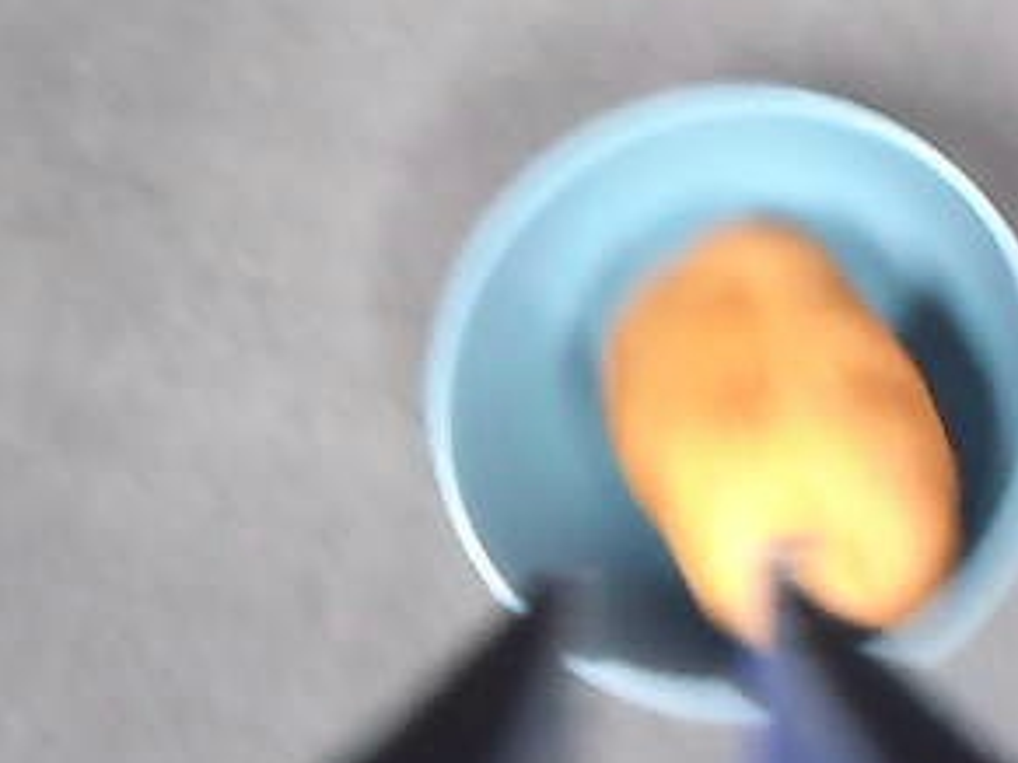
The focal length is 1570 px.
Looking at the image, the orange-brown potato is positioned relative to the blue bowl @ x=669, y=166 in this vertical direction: down.
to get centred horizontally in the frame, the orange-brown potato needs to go left.
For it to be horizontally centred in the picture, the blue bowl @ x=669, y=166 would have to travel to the left.
